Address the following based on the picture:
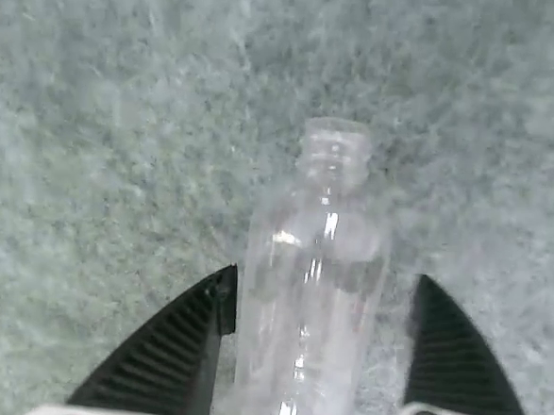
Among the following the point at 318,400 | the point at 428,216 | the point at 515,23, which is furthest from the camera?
the point at 318,400

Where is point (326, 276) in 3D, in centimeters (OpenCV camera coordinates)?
(1.7, 2.4, 14.8)

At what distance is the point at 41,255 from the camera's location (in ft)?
0.501

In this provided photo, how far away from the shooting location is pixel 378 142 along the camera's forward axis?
0.133 meters

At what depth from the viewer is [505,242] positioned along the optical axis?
0.477 feet

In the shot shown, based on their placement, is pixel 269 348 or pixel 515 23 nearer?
pixel 515 23

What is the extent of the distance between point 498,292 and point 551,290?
19 mm

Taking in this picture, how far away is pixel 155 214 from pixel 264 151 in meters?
0.044

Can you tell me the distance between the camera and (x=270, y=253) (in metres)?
0.148

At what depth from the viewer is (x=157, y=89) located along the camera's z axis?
0.425ft

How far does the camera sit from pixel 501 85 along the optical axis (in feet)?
0.411

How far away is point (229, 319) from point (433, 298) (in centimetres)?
5.8

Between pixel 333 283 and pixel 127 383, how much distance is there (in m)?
0.082

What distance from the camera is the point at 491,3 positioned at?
0.384 feet

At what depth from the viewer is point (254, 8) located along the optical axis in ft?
0.393

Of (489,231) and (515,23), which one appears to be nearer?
(515,23)

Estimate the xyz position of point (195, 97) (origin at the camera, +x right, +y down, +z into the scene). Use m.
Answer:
(-0.025, -0.033, 0.130)

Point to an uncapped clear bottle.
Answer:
(317,223)
